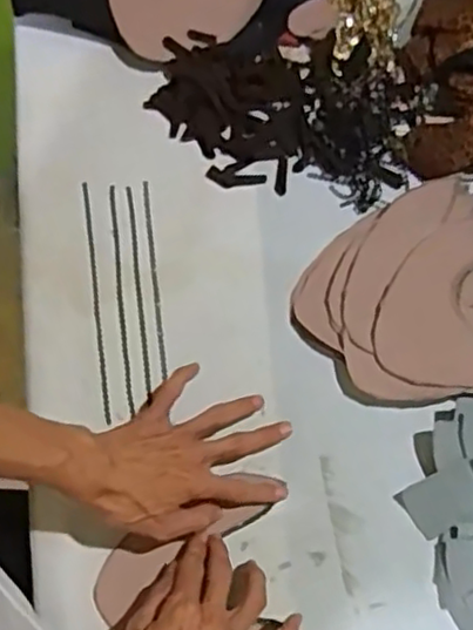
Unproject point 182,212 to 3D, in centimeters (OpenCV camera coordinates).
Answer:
(-5.1, -9.4, 73.8)

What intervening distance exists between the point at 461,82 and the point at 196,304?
32.1 centimetres

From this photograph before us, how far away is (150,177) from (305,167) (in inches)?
5.96

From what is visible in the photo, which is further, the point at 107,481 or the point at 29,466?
the point at 107,481

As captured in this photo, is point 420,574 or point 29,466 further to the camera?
point 420,574

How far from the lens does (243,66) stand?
783 millimetres

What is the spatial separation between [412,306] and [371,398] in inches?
3.67

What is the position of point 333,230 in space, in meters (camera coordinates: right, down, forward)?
(0.094, -0.078, 0.739)

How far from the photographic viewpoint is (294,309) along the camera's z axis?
0.701 metres

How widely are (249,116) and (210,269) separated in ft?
0.540

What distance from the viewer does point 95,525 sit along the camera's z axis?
24.81 inches

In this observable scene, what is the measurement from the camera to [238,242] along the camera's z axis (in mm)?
731

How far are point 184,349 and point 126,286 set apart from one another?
8.2 centimetres

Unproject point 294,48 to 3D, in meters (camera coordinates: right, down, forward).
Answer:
(0.059, -0.264, 0.794)

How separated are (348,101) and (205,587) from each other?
48.7 cm

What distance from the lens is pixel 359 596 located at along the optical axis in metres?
0.619

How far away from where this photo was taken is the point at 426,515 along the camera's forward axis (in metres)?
0.637

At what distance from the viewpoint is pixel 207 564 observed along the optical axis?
57.8 cm

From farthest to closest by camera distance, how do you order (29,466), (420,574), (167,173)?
(167,173) → (420,574) → (29,466)

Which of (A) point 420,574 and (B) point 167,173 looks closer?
(A) point 420,574

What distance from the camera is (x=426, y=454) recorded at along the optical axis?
0.660m

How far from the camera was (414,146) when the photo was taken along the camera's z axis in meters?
0.749

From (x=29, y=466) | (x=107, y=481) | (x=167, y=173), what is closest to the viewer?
(x=29, y=466)
